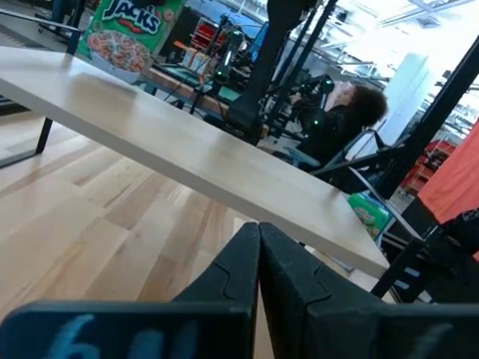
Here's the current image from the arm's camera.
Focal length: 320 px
how far is the green cereal box at pixel x=128, y=30 off the gripper centerline, left or right, in centimeters? Digits only. Positive means right.
-12.5

If the gripper moves 64 cm in the direction it points, is it still short of the green cereal box at pixel x=128, y=30, or not? Write 1 for yes and 0 for no.
0

